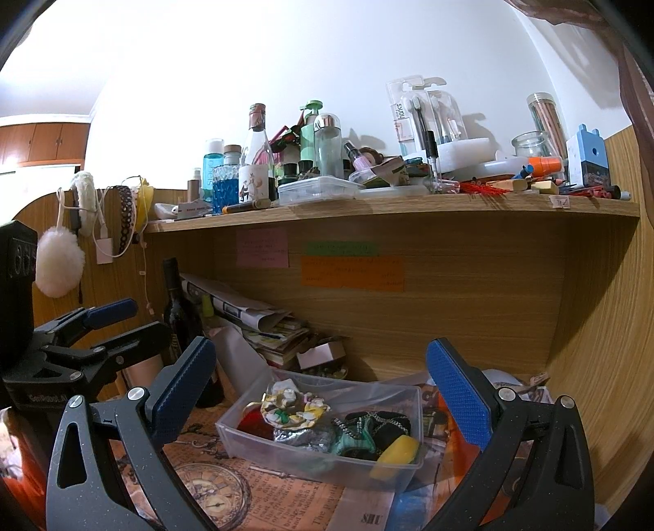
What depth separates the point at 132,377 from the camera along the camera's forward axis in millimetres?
351

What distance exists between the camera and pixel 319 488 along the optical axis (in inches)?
9.12

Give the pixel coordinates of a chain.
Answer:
[394,421]

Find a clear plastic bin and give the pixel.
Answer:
(286, 454)

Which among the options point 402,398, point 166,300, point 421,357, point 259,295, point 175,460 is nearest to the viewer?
point 175,460

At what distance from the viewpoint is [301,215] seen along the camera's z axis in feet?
0.831

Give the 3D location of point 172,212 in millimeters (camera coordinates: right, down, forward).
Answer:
(-280, -111, 410)

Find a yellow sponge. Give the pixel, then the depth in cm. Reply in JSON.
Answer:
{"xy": [397, 451], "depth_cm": 21.7}

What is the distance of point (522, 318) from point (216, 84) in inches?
37.36

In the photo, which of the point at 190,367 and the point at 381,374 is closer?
the point at 190,367

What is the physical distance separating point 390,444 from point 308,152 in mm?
451

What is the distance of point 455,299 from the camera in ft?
1.293

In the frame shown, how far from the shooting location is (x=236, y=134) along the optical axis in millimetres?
548

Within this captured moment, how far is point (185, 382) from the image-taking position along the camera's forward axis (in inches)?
2.97

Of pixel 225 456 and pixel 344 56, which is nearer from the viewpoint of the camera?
pixel 225 456

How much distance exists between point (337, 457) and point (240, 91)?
782 millimetres

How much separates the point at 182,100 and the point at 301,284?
756 mm

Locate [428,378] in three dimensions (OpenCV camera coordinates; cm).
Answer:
(21.1, 21.0, 43.2)

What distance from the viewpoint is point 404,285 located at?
1.417 feet

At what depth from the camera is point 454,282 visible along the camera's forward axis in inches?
15.38

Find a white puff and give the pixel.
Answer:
[57, 266]

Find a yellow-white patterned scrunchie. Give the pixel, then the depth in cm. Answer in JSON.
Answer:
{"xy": [294, 404], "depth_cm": 30.8}
